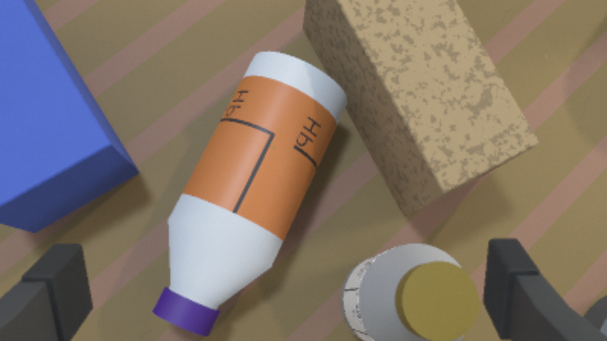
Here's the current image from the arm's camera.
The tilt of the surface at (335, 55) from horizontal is 90 degrees.
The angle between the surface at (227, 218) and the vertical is 88 degrees.
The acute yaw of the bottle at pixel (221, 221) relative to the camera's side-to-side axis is 65 degrees.
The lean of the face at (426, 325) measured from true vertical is 89 degrees.
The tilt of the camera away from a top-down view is 13 degrees.
